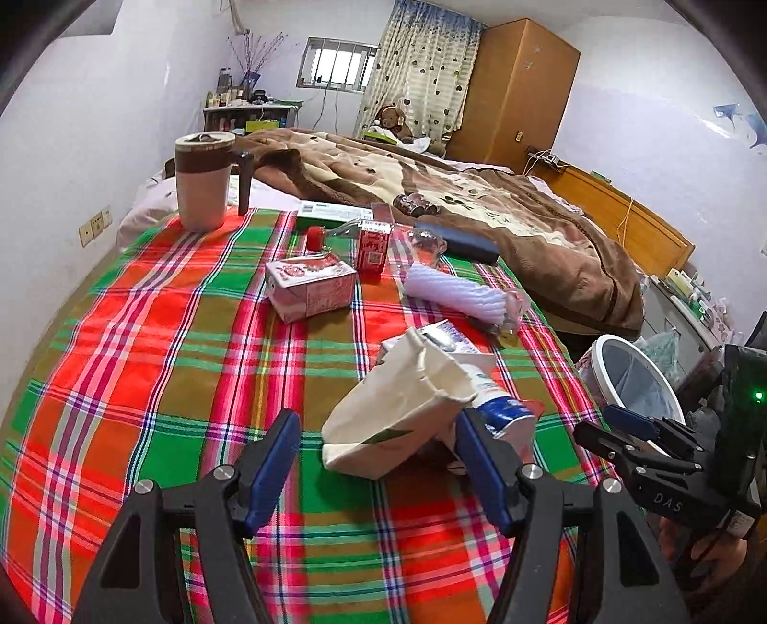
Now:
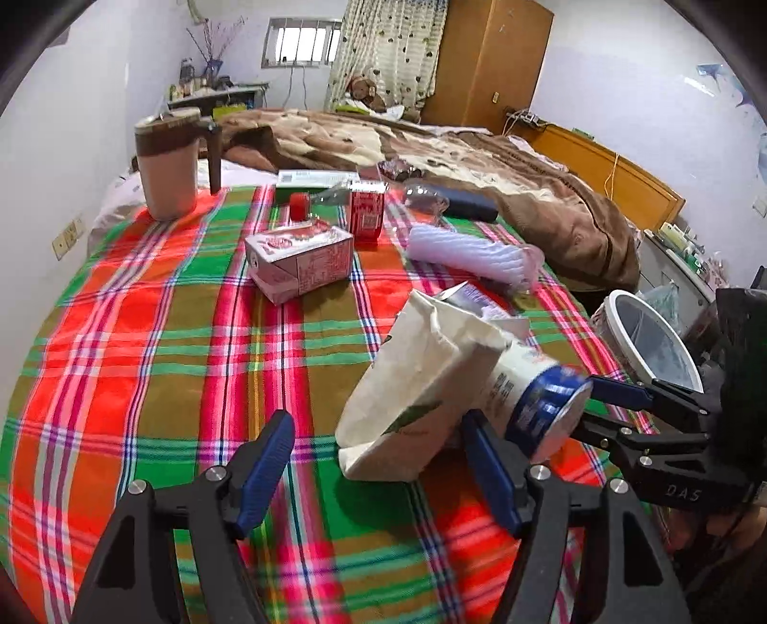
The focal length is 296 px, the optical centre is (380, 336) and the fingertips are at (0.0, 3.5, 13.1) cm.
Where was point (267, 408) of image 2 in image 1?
[268, 405]
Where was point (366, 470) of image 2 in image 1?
[343, 465]
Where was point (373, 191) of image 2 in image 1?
[380, 231]
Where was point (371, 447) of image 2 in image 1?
[351, 450]
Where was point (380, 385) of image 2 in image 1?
[365, 400]
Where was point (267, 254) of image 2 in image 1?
[282, 280]
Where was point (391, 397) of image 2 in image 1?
[373, 412]
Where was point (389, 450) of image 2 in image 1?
[365, 455]
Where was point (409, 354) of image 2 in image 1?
[394, 381]
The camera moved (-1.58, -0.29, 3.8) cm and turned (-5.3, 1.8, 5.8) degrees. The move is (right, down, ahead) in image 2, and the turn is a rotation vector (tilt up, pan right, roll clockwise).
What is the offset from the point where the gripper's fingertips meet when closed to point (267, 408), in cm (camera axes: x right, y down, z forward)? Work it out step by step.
In image 1: (268, 405)
Lens distortion: small
Without the rotation = (268, 405) rotated by (5.3, -1.8, -5.8) degrees = (266, 389)
Shift in y = 389 − 408 = -19 px
Pixels from centre = 389 − 336 = 53 px
Depth = (focal length × move down − pixels from centre × move ahead) / shift = (296 × (-0.29) − 53 × 3.8) / (-19) = (-85.84 − 201.4) / (-19) = -287.24 / (-19) = 15.1 cm
Right of the camera ≈ -6.2 cm
Down from the camera ≈ 4.0 cm
From the fingertips = (right, down, depth) − fingertips = (-6.2, 4.0, 15.1) − (0.0, 3.5, 13.1) = (-6.2, 0.5, 2.0) cm
Between the fingers? no
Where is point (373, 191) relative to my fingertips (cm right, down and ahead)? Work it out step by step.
In image 1: (380, 231)
Lens distortion: small
Without the rotation = (380, 231) rotated by (5.3, -1.8, -5.8) degrees = (358, 200)
Shift in x = 358 − 373 = -15 px
Pixels from centre = 358 − 380 = -22 px
Depth = (focal length × move right − pixels from centre × move ahead) / shift = (296 × (-1.58) − (-22) × 3.8) / (-15) = (-467.68 − (-83.6)) / (-15) = -384.08 / (-15) = 25.6 cm
Right of the camera ≈ -0.7 cm
Down from the camera ≈ -13.7 cm
From the fingertips = (right, down, depth) − fingertips = (-0.7, -13.7, 25.6) − (0.0, 3.5, 13.1) = (-0.7, -17.2, 12.5) cm
Between the fingers? no
